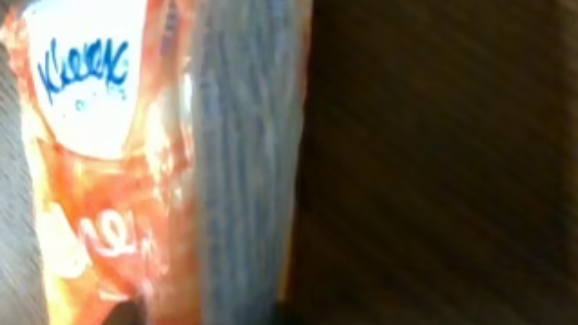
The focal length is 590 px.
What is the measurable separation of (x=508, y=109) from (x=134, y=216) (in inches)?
2.06

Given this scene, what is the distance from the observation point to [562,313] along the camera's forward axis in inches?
3.30

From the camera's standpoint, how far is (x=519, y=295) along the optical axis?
0.282ft

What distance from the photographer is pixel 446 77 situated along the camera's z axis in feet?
0.275

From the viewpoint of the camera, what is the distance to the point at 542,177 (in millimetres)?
81

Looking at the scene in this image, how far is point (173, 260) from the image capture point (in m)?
0.080

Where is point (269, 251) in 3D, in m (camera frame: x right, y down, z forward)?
(-0.003, 0.013, 0.086)

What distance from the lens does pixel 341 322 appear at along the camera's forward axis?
101 millimetres

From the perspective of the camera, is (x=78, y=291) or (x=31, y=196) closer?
(x=78, y=291)

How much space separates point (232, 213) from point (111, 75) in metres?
0.026

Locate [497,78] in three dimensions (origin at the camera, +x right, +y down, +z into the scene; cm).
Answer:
(2.7, -1.1, 8.1)

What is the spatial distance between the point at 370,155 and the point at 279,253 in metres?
0.020

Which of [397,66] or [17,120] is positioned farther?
[17,120]

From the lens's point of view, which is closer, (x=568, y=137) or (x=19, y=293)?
(x=568, y=137)

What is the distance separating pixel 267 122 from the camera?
8.2 cm

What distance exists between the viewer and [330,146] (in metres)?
0.095

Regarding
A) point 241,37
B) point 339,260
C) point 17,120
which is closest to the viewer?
point 241,37

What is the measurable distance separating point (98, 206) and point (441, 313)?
0.053 m

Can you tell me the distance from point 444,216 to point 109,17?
0.182 ft

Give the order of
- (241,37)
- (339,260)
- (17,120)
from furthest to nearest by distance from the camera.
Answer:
(17,120), (339,260), (241,37)

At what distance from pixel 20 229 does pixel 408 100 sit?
0.103 meters

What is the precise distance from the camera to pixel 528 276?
8.5cm

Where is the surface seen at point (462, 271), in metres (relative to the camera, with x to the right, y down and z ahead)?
(0.024, 0.015, 0.089)
